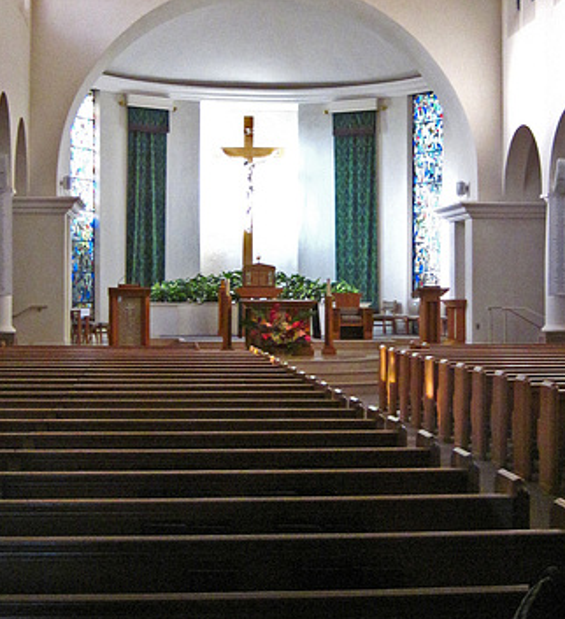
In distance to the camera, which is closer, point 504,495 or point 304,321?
point 504,495

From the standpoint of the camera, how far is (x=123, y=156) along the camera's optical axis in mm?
20997

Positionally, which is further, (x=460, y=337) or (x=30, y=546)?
(x=460, y=337)

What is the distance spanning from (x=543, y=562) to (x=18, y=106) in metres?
13.7

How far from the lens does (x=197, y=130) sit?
21.9 meters

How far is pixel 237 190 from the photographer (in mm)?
22216

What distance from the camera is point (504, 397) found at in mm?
6970

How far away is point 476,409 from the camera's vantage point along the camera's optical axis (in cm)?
750

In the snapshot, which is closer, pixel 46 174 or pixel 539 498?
pixel 539 498

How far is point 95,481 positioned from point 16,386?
3.74 metres

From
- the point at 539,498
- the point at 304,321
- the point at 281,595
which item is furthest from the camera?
the point at 304,321

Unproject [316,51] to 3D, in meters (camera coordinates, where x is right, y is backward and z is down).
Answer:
(0.58, -20.92, -4.37)

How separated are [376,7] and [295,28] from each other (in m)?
4.02

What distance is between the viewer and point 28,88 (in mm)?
16291

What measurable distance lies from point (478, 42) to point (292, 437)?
13.3 metres

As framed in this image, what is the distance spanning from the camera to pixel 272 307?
1509 cm

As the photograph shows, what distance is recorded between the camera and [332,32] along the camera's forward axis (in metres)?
20.5

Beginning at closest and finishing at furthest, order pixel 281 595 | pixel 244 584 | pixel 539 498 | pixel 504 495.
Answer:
pixel 281 595 → pixel 244 584 → pixel 504 495 → pixel 539 498

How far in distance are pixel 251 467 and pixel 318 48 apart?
1748 centimetres

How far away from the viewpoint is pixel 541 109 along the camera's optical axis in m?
15.6

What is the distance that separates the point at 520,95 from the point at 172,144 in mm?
7445

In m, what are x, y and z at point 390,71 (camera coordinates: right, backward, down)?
(1.84, -20.95, -4.05)

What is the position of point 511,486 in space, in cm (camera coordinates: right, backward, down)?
(58, -308, 45)
